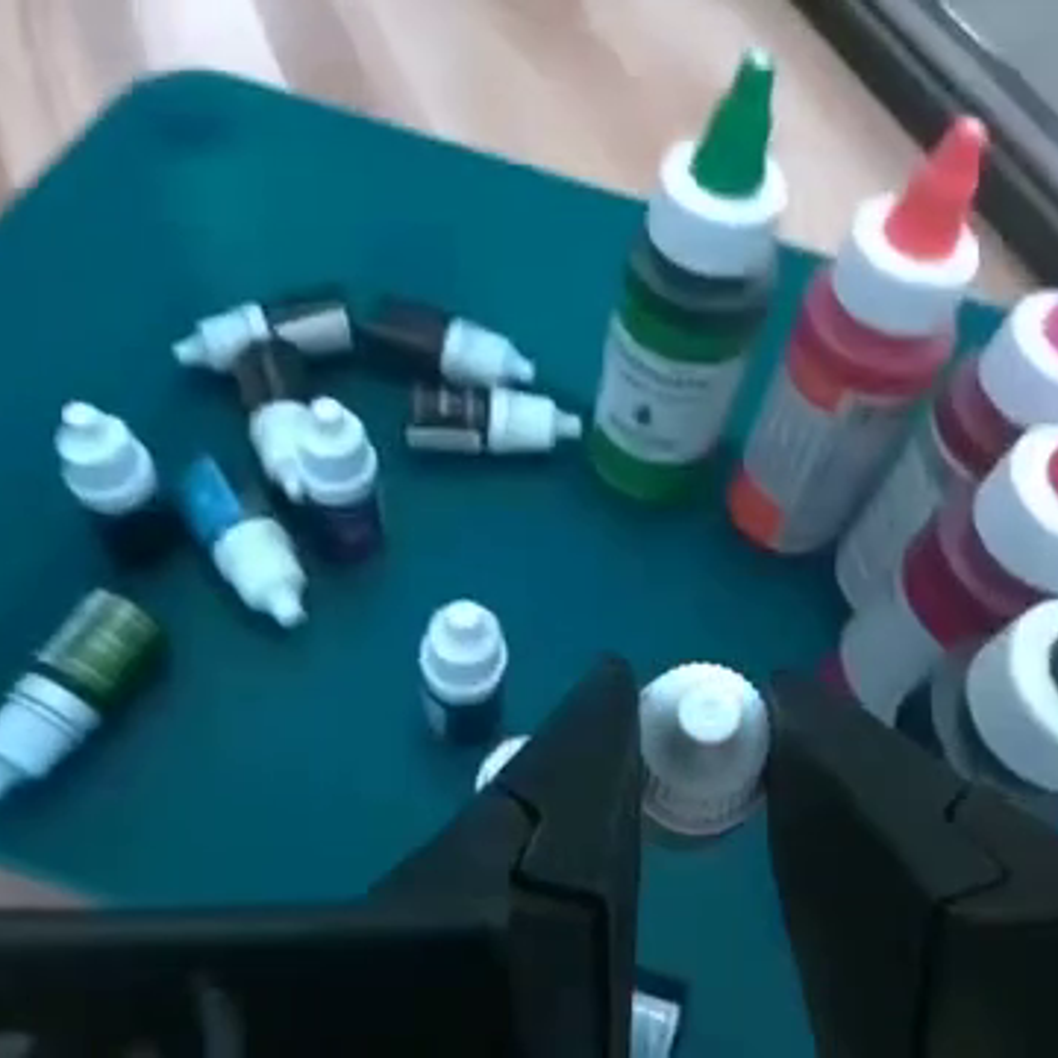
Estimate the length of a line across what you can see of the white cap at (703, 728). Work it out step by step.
Real size ≈ 1.8 cm
Edges: (700, 664), (710, 831)
Apparent size = √((710 − 700)² + (831 − 664)²) = 167 px
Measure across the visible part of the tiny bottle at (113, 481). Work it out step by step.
Real size ≈ 1.9 cm
Edges: (80, 503), (152, 456)
Apparent size = √((152 − 80)² + (503 − 456)²) = 86 px
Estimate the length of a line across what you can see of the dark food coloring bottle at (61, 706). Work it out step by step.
Real size ≈ 1.8 cm
Edges: (25, 673), (90, 732)
Apparent size = √((90 − 25)² + (732 − 673)²) = 88 px
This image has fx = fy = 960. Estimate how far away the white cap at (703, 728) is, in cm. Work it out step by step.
Depth = focal length × real size / apparent size = 960 × 1.8 / 167 = 10.3 cm
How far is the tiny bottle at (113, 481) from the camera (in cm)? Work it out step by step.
Depth = focal length × real size / apparent size = 960 × 1.9 / 86 = 21.2 cm
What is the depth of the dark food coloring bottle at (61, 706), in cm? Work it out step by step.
Depth = focal length × real size / apparent size = 960 × 1.8 / 88 = 19.6 cm
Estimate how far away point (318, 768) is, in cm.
21.7
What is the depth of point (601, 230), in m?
0.243
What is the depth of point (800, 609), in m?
0.255
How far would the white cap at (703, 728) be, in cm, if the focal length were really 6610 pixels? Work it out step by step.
Depth = focal length × real size / apparent size = 6610 × 1.8 / 167 = 71.2 cm
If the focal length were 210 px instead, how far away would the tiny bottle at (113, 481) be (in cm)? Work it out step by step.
Depth = focal length × real size / apparent size = 210 × 1.9 / 86 = 4.6 cm
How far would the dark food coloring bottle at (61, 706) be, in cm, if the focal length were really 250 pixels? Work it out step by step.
Depth = focal length × real size / apparent size = 250 × 1.8 / 88 = 5.1 cm
